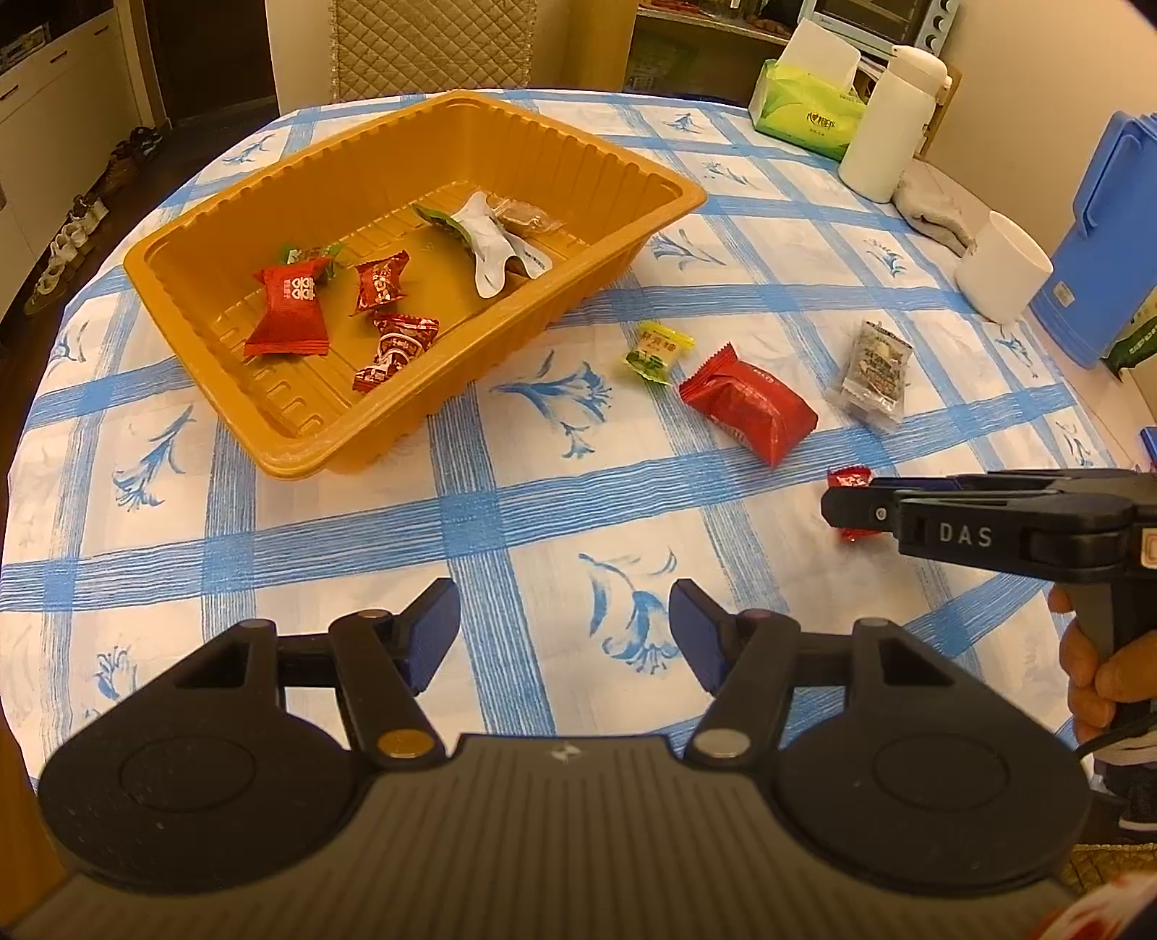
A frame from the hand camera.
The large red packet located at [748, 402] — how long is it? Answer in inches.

2.4 inches.

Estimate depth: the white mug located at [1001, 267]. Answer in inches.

13.5 inches.

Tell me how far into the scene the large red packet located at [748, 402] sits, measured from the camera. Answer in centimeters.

24.6 centimeters.

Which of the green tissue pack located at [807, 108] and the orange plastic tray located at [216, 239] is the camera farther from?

The green tissue pack.

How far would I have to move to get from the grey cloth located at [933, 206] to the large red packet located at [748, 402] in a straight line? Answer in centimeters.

43.7 centimeters.

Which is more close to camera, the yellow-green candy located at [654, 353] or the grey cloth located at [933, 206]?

The yellow-green candy.

